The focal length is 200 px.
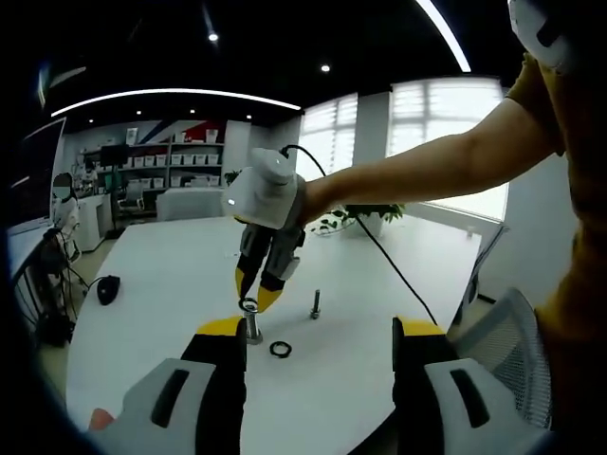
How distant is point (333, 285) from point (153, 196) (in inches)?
187.07

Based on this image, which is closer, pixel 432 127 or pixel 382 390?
pixel 382 390

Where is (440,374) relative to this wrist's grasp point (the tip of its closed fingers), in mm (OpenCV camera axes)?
(44, -6, -67)

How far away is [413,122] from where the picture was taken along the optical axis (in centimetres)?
225.0

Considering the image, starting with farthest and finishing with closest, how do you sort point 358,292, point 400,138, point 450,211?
point 400,138, point 450,211, point 358,292

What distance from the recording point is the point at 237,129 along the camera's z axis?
4.649 meters

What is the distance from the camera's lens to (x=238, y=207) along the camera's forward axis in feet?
0.609

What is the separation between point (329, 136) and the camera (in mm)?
3641

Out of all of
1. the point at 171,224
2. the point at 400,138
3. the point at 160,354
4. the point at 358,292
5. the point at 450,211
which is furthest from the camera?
the point at 400,138

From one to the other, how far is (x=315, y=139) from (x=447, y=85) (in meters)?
2.870

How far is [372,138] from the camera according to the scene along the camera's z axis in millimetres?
2784

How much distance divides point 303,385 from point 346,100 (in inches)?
161.62

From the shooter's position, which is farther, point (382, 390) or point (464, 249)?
point (464, 249)

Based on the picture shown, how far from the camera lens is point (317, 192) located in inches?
9.57

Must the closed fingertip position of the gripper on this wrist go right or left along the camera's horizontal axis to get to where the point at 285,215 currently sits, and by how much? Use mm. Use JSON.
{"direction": "left", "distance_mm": 32}

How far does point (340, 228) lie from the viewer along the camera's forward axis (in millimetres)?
1106

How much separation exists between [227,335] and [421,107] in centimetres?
310.8

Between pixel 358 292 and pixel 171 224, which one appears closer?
pixel 358 292

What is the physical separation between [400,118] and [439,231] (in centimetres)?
197.8

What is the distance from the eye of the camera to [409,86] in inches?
84.38

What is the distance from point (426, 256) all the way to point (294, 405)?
2.640ft

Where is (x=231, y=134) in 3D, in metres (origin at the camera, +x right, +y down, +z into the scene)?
(-2.142, -2.618, 4.583)

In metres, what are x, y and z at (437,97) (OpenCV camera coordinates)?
(1.693, -1.831, 1.858)

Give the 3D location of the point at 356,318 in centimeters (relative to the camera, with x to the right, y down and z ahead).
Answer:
(8.8, 17.3, 37.4)

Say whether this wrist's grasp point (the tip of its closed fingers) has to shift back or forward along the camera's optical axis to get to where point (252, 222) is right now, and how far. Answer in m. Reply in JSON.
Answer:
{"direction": "forward", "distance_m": 0.077}

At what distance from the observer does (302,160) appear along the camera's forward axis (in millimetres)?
4295

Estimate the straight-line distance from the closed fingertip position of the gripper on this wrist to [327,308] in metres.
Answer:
0.304
